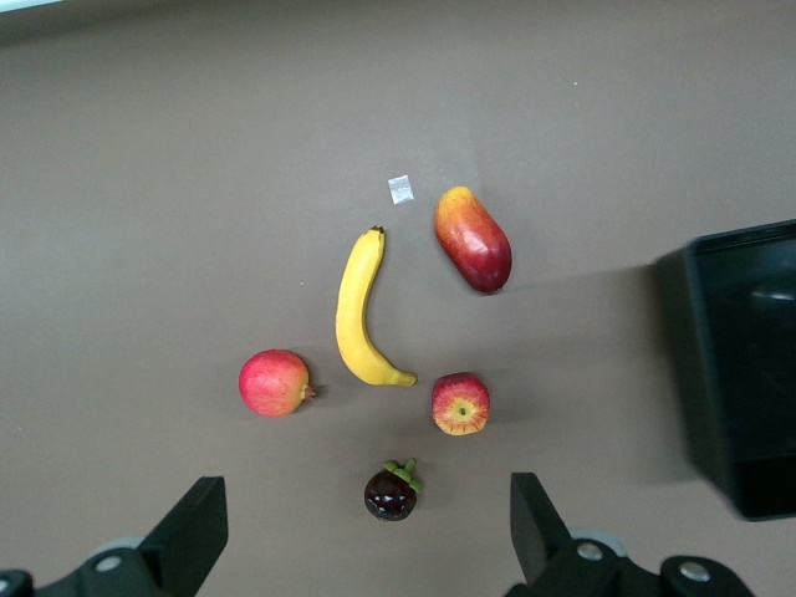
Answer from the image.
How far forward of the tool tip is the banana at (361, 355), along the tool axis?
Something like 38.7 cm.
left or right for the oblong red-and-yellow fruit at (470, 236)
Pretty sure it's right.
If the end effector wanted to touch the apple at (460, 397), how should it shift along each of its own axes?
Move 7.3 cm to the right, 7.0 cm down and 35.2 cm forward.
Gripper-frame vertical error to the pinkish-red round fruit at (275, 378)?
Shift 5.2 cm down.
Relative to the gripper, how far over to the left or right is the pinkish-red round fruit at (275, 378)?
Around 12.9 cm to the left.
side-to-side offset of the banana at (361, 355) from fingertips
Looks like 3.7 cm to the left.
